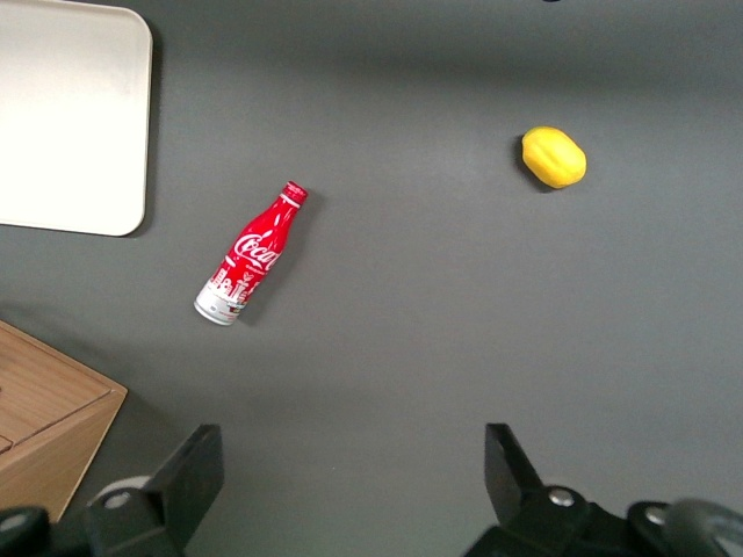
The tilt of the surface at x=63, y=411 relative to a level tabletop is 89 deg.
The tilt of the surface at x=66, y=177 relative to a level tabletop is 0 deg.
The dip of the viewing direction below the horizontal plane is 84 deg.
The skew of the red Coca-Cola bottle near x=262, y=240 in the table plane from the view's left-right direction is 53 deg.
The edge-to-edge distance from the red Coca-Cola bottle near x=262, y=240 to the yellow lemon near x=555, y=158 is 25cm.
